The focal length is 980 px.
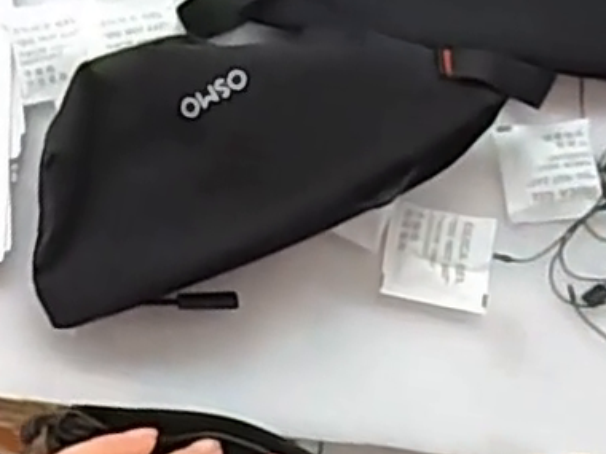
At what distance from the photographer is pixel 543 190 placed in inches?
15.72

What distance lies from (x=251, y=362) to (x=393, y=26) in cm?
14.9

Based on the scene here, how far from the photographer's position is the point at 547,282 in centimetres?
39.5

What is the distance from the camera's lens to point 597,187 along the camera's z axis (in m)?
0.40

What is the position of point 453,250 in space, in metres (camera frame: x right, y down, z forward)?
(0.060, 0.009, 0.393)

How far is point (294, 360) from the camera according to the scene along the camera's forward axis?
389 mm

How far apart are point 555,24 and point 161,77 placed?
17.0 cm

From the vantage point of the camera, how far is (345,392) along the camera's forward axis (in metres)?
0.39

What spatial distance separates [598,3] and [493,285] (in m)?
0.13

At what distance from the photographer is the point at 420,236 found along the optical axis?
39.4 cm

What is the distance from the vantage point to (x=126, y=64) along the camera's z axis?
36.2 cm

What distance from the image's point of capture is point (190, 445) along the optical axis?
13.08 inches

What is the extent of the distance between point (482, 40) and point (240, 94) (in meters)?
0.12

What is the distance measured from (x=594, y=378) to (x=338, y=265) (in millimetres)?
107

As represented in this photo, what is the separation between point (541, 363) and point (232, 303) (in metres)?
0.12

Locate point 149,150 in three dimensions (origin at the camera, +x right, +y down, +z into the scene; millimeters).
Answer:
(-57, -28, 358)

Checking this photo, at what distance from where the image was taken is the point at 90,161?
0.36 meters

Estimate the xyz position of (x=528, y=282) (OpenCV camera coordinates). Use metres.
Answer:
(0.089, 0.021, 0.394)
